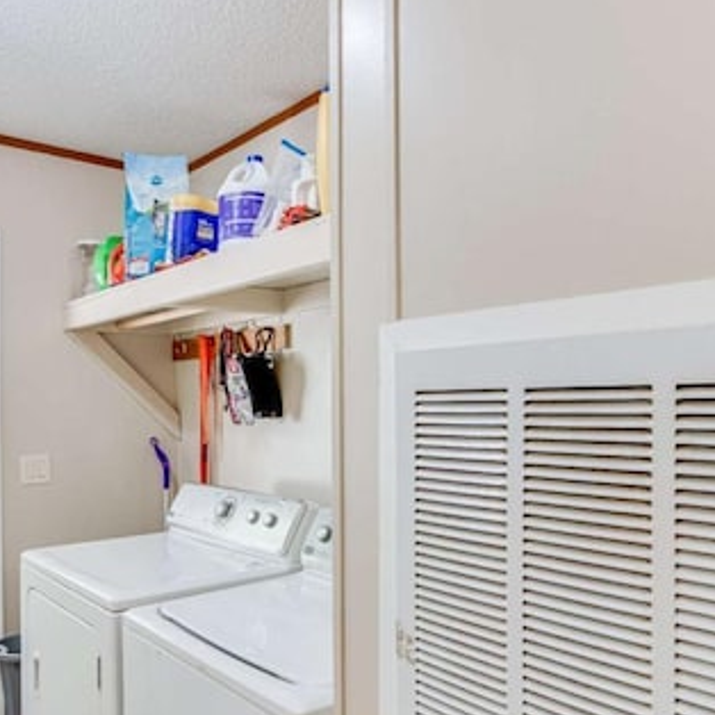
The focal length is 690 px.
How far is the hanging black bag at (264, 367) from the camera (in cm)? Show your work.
Endpoints: (257, 329), (271, 418)
Actual size ~ 31.6 cm
Size in the image = sqrt((271 - 257)**2 + (418 - 329)**2) = 90 px
Distance from the camera = focal length * actual size / size in the image = 690 * 31.6 / 90 = 242.3 cm
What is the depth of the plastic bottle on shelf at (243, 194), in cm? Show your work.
Endpoints: (250, 154), (234, 242)
Actual size ~ 23.5 cm
Size in the image = sqrt((250 - 234)**2 + (242 - 154)**2) = 89 px
Distance from the camera = focal length * actual size / size in the image = 690 * 23.5 / 89 = 182.2 cm
